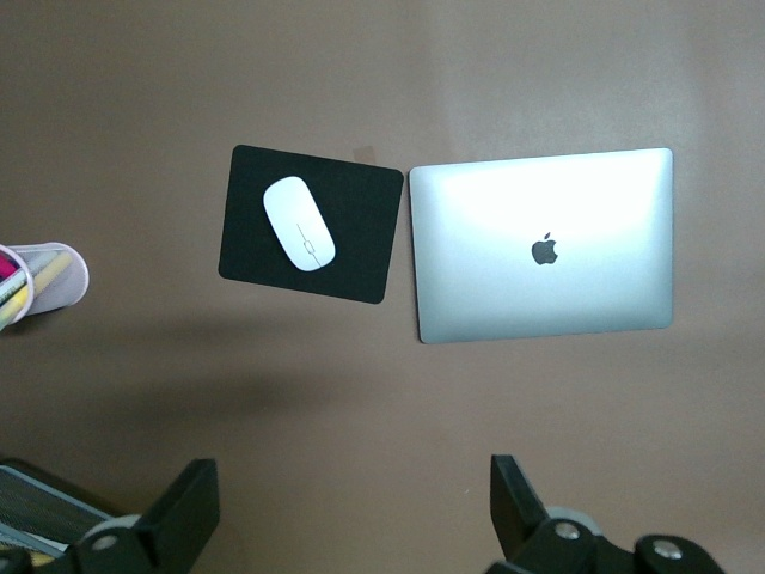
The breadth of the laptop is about 211 mm.
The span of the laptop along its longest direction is 303 mm.
